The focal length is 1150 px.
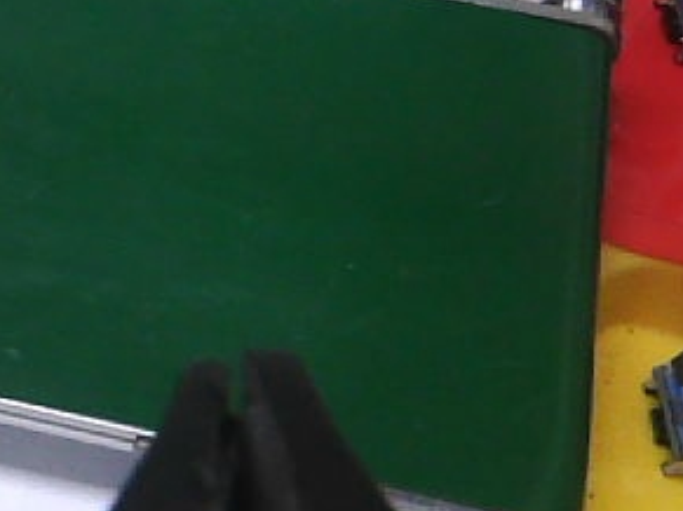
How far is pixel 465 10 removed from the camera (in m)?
0.350

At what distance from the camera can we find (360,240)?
0.316m

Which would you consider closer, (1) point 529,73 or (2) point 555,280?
(2) point 555,280

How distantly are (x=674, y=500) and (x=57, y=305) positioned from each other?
0.645ft

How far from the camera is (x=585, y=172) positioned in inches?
13.13

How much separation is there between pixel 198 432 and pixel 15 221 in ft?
0.725

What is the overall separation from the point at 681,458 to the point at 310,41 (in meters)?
0.163

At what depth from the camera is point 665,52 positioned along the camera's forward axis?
434 millimetres

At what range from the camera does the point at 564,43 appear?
1.146 ft

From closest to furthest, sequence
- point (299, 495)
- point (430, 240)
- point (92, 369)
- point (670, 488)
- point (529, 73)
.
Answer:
point (299, 495), point (92, 369), point (430, 240), point (529, 73), point (670, 488)

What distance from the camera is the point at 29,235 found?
30.2cm

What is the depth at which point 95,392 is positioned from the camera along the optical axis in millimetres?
289

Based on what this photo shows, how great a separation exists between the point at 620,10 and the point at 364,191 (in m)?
0.105

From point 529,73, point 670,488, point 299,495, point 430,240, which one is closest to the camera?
point 299,495

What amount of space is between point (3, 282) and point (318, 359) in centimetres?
8.4

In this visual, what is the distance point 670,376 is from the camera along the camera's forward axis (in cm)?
35.9

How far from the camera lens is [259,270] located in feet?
1.012

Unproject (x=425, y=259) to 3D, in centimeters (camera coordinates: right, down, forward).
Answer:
(2.3, 0.1, 31.6)

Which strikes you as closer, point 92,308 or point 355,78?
point 92,308

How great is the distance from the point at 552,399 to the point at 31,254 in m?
0.139

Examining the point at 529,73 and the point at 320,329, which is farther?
the point at 529,73

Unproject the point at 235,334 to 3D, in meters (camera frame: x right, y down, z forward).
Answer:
(-0.027, 0.020, 0.300)

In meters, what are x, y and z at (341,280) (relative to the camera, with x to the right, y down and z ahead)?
(0.000, 0.006, 0.310)
